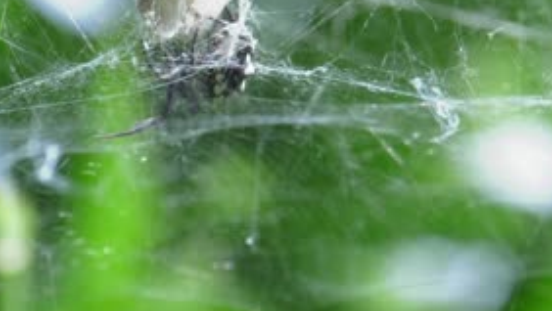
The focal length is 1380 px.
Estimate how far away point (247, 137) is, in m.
0.105
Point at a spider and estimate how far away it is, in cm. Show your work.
Pixel: (200, 63)
Edges: (104, 137), (245, 24)
Apparent size = √((245 - 104)² + (137 - 24)²) = 181 px
Physical size ≈ 1.3 cm
Depth = focal length · physical size / apparent size = 1380 · 1.3 / 181 = 9.9 cm
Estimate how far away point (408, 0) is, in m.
0.101
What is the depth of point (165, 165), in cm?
10.4
